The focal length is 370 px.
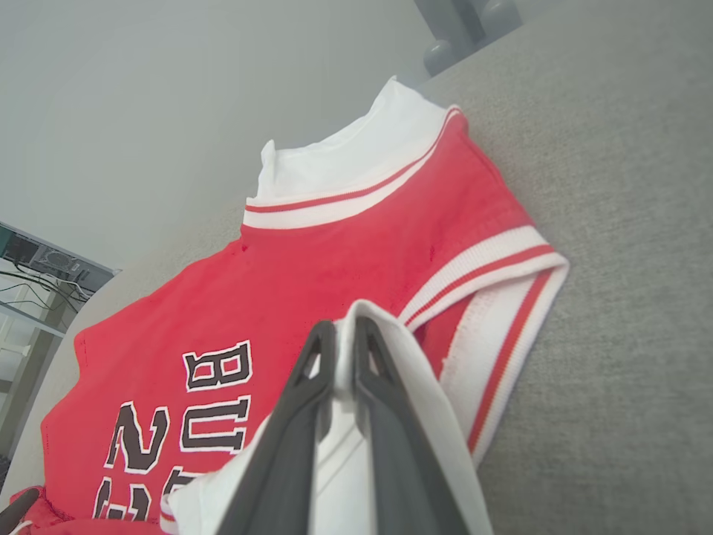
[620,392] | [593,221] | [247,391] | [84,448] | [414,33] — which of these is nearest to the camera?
[620,392]

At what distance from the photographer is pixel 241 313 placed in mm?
210

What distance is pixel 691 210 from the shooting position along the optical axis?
10.8cm

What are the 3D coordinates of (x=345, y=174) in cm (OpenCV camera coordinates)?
(-0.6, -5.0, 20.3)

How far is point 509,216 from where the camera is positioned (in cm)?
12.1

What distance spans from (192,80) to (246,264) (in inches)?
17.41

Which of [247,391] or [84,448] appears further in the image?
[84,448]

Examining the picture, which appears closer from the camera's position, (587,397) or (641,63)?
(587,397)

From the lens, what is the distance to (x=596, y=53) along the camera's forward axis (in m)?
0.164

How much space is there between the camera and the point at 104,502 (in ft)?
0.685

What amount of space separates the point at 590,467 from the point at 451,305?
2.19 inches

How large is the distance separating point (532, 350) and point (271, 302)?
12.9cm

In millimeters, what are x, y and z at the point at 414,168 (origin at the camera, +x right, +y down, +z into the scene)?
(25, -43, 165)

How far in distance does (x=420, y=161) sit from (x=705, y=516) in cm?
14.3

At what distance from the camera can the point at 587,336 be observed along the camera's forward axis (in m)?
0.107

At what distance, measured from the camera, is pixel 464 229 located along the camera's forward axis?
0.128m

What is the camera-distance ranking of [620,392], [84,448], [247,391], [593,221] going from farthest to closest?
[84,448] → [247,391] → [593,221] → [620,392]

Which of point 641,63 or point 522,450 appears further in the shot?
point 641,63

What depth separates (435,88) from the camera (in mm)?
227

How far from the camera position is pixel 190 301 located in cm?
26.0

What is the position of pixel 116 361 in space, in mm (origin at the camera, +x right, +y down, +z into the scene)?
(-198, 77, 286)

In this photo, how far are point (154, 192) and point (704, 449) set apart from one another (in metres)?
0.842

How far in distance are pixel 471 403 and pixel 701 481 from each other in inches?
2.07
